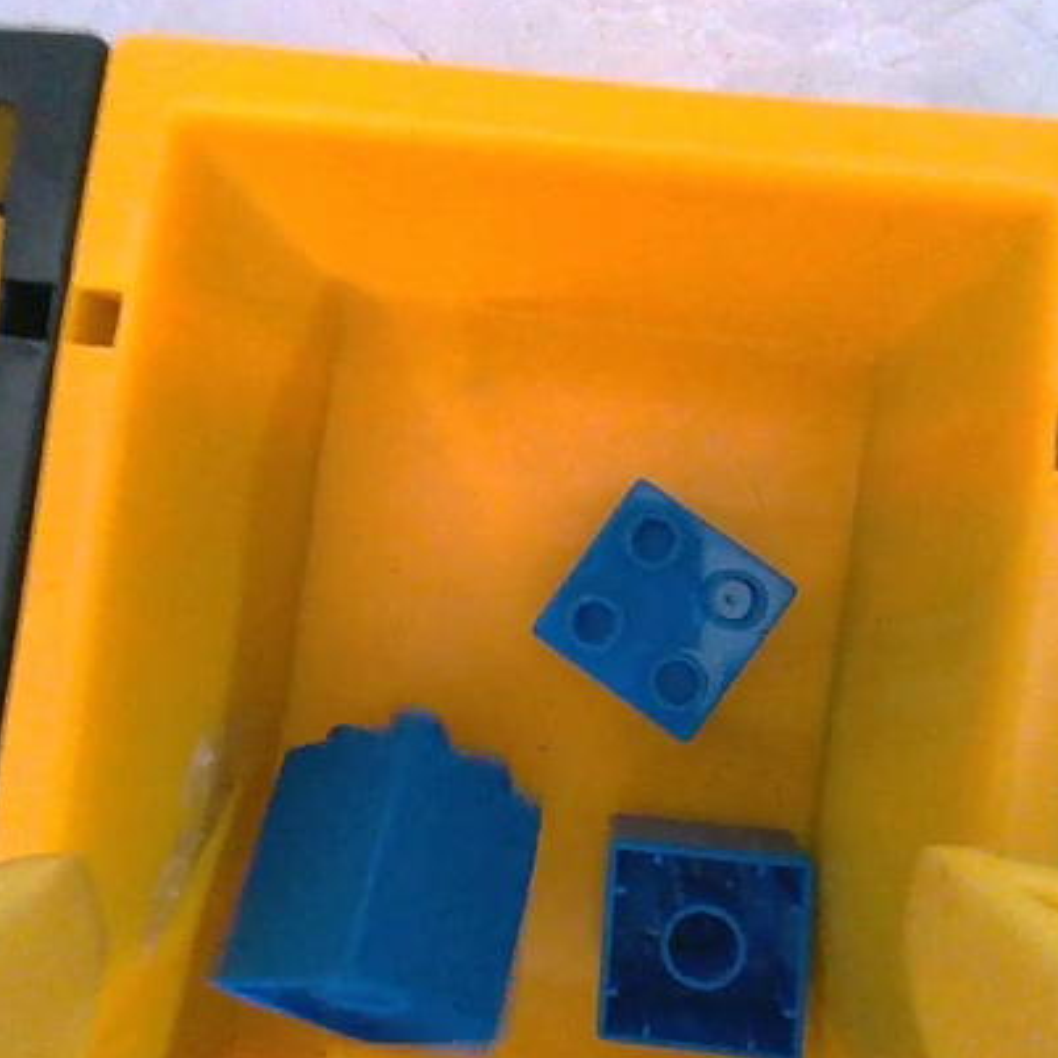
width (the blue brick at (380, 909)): 42 mm
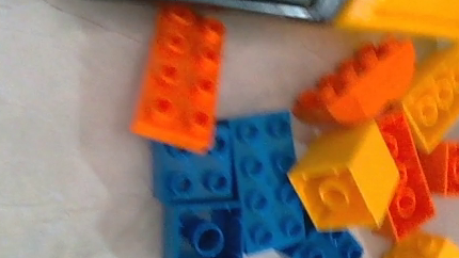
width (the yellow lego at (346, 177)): 47 mm
